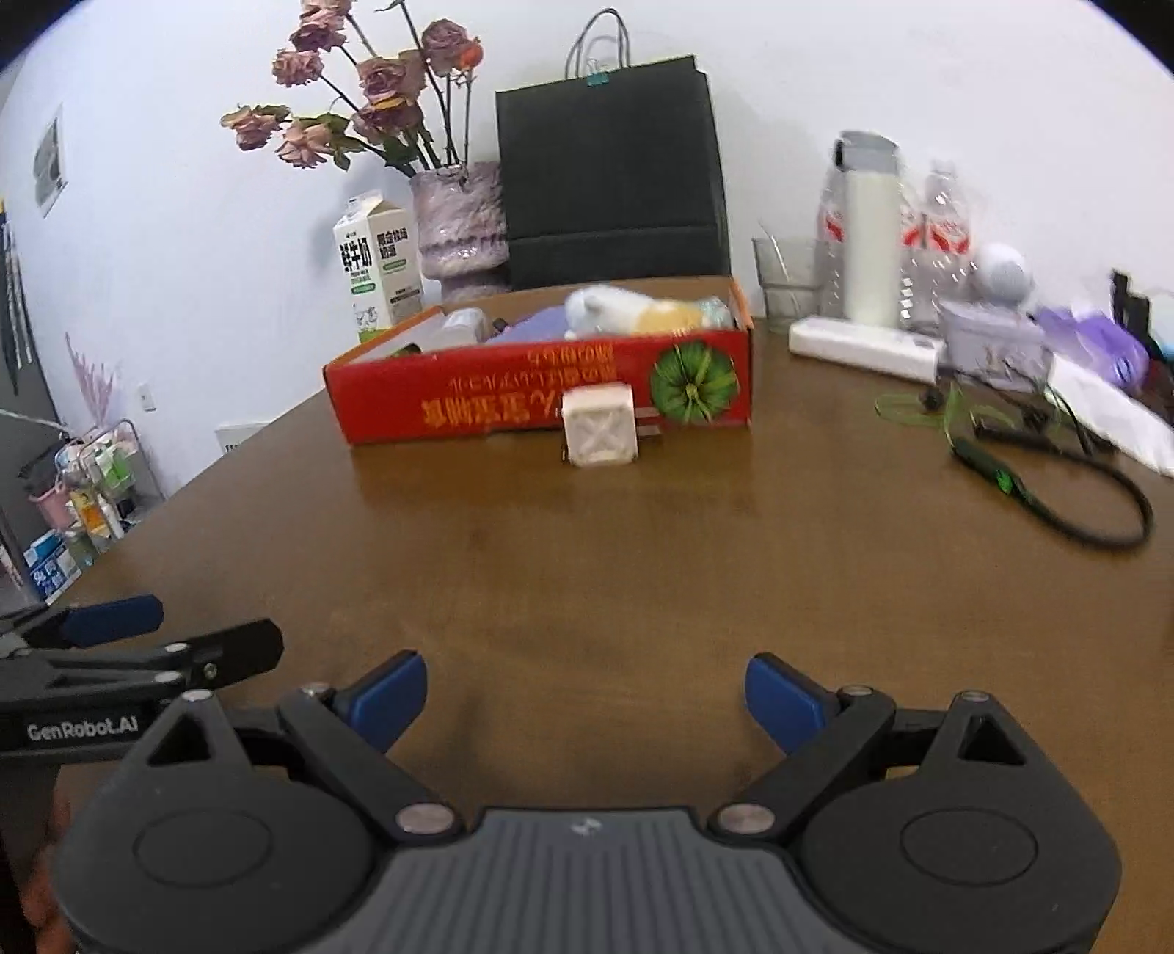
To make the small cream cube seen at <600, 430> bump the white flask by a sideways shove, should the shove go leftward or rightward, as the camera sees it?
rightward
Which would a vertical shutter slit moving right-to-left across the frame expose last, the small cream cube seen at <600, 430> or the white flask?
the small cream cube
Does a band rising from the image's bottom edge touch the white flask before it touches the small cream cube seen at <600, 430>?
no
